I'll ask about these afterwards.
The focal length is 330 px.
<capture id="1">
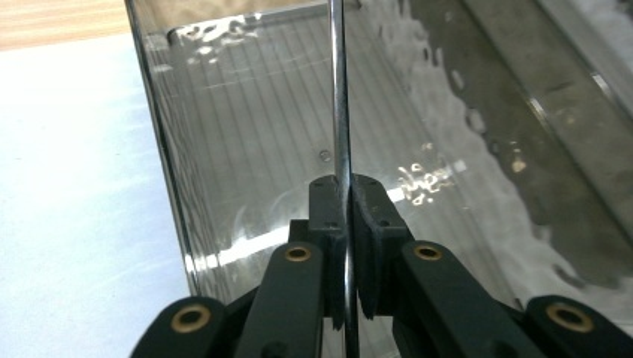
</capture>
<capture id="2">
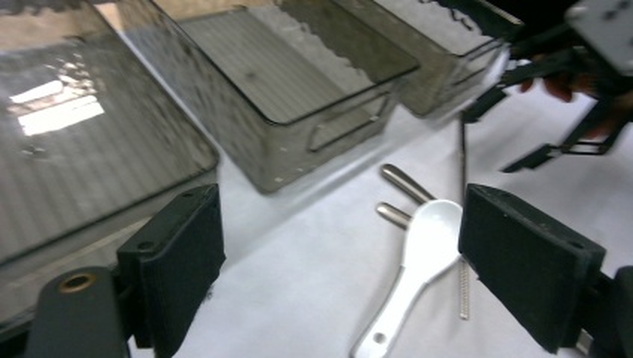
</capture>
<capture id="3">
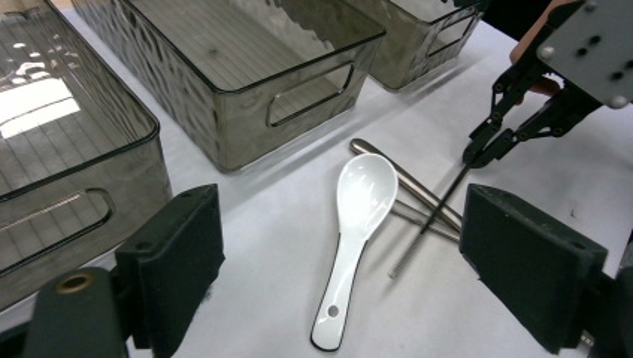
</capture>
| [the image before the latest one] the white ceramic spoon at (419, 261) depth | 241 mm |
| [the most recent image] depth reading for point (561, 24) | 209 mm |
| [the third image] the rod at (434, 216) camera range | 244 mm |
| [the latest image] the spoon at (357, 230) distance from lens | 229 mm |
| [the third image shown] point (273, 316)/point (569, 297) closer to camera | point (569, 297) |
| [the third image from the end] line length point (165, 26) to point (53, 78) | 80 mm |
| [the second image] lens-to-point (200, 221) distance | 81 mm |
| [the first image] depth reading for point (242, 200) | 188 mm |
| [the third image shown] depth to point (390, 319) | 198 mm |
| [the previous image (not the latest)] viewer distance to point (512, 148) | 350 mm |
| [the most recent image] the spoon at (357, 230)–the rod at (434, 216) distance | 62 mm |
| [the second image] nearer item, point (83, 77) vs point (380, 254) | point (380, 254) |
